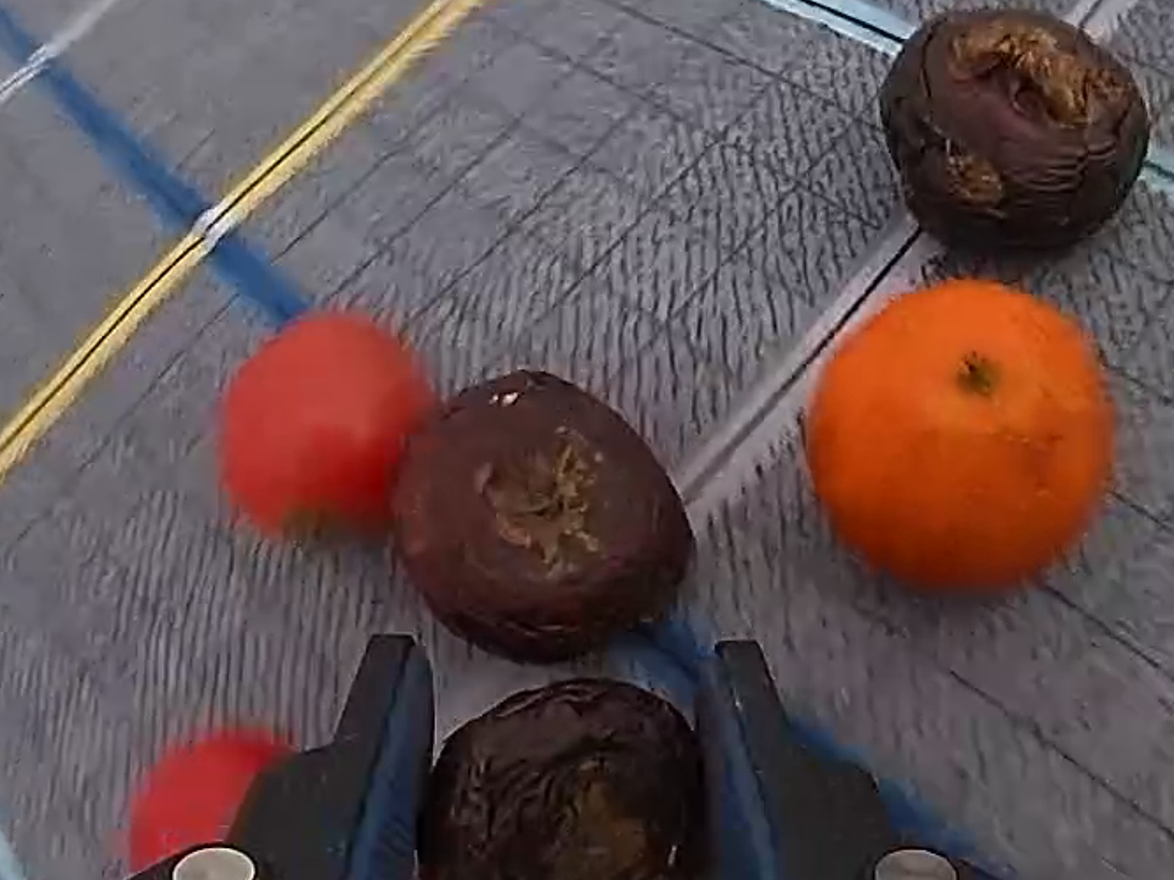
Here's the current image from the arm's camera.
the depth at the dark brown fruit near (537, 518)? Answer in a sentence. The depth is 12.6 cm.
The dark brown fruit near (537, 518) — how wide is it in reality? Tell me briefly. About 3.3 cm, judging by the image.
